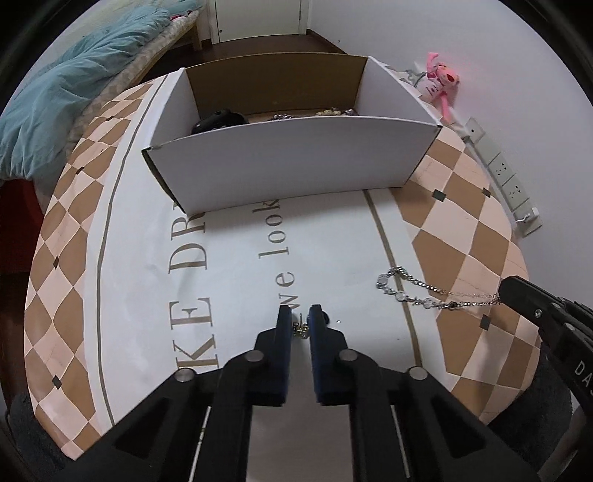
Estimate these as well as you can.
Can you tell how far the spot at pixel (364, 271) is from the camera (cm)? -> Somewhere near 14.6 cm.
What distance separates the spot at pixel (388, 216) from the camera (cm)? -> Approximately 16.4 cm.
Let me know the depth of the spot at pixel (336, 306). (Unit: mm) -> It's about 136 mm away.
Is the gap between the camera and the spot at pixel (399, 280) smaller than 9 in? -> Yes.
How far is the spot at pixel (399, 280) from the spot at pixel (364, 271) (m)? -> It comes to 0.027 m.
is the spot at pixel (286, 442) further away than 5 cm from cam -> Yes.
